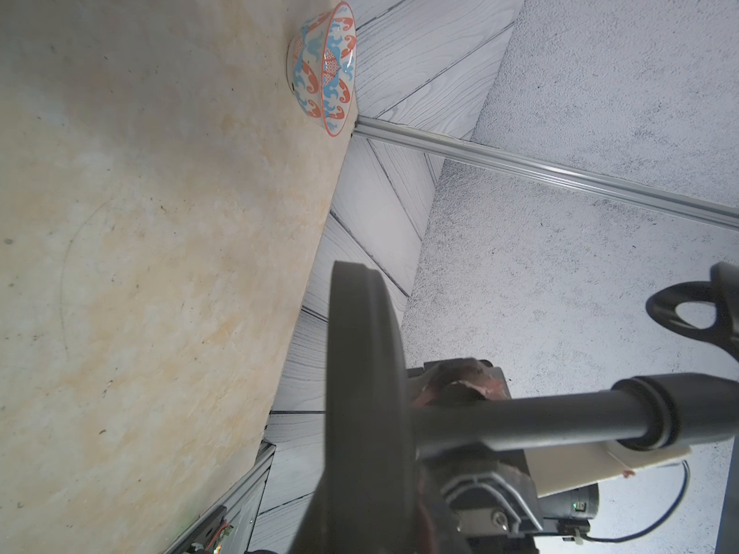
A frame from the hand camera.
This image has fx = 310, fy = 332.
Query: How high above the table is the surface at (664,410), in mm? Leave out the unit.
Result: 316
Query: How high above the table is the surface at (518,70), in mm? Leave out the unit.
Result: 276
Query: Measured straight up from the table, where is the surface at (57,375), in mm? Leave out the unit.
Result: 0
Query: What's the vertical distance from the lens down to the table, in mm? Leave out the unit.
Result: 192
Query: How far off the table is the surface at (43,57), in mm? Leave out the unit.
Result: 0
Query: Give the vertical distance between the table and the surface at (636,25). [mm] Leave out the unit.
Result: 392
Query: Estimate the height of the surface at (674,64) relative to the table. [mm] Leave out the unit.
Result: 472
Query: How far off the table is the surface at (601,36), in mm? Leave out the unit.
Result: 361
